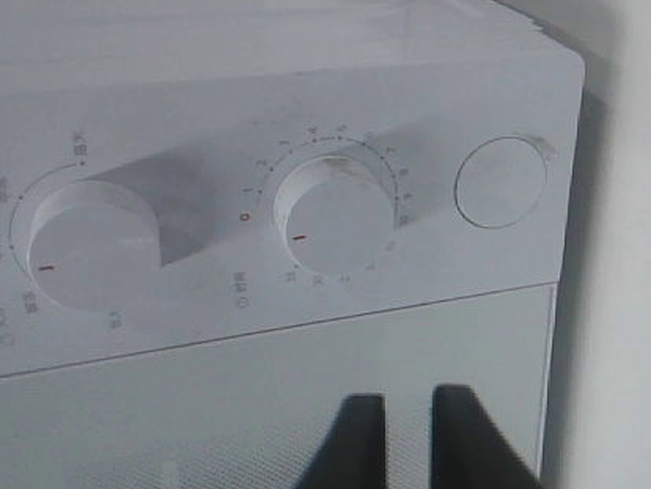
Range to point (132,475) (m)?
approximately 0.292 meters
What's the difference between how far the round button at (500,181) is and how far point (57,206) is from the camera (m)?
approximately 0.045 meters
What's farther from the viewpoint: point (310,205) or point (345,8)?
point (345,8)
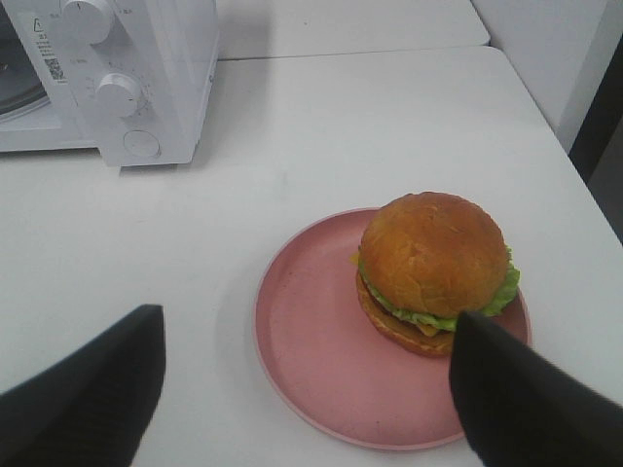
Range to the round pink plate at (311,361) (m)?
approximately 0.353 meters
What's farther from the viewpoint: the golden-bunned burger at (435,269) or point (597,381)?
the golden-bunned burger at (435,269)
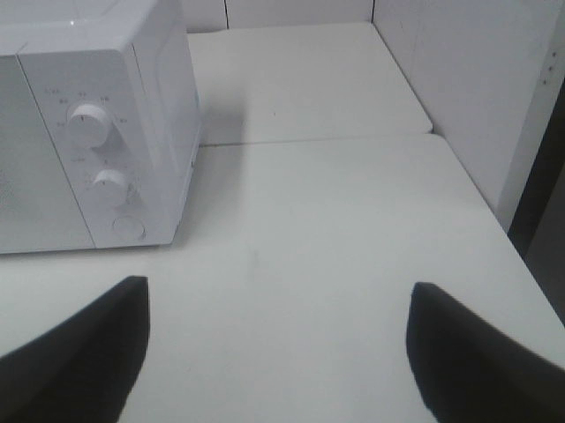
Range to the microwave at (97,132) (m)?
approximately 0.416 meters
What's farther from the viewpoint: point (17,236) or the tiled wall at (458,79)?
the tiled wall at (458,79)
